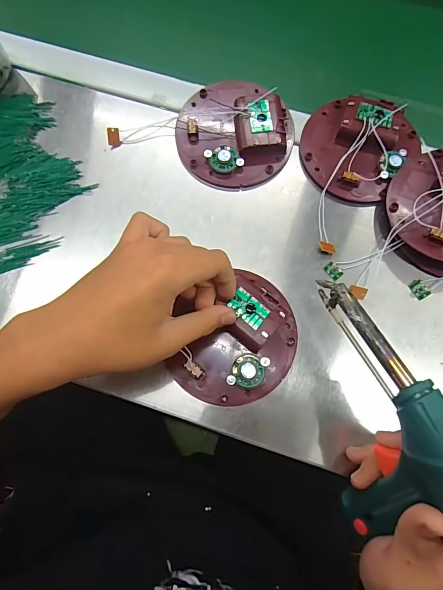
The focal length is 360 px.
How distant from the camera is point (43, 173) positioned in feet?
1.204

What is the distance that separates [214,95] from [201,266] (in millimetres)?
237

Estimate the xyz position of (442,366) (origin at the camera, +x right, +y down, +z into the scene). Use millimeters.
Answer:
(201, 65, 324)

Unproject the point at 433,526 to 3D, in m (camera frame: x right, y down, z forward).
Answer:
(0.116, 0.127, 0.195)

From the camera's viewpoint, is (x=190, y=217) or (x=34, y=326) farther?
(x=190, y=217)

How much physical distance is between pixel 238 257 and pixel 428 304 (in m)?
0.185

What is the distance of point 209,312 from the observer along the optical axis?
28.2 cm

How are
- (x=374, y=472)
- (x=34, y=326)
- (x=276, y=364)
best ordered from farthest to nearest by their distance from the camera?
(x=276, y=364), (x=374, y=472), (x=34, y=326)

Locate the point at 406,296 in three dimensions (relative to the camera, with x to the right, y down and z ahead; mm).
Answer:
(177, 1, 340)

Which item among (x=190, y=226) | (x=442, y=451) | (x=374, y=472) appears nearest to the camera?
(x=442, y=451)

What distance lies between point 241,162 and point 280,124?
0.178 feet

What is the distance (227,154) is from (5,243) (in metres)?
0.237

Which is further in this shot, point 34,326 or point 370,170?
point 370,170

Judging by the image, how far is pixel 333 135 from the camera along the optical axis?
0.371m

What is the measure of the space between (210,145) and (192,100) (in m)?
0.057

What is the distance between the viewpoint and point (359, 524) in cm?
27.7

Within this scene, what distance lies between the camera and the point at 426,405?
210 millimetres

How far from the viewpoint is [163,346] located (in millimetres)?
256

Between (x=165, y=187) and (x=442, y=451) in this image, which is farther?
(x=165, y=187)

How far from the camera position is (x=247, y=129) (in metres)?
0.355

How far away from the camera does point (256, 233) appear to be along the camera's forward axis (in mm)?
352

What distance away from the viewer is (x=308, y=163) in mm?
367

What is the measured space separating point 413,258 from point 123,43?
1.209 meters
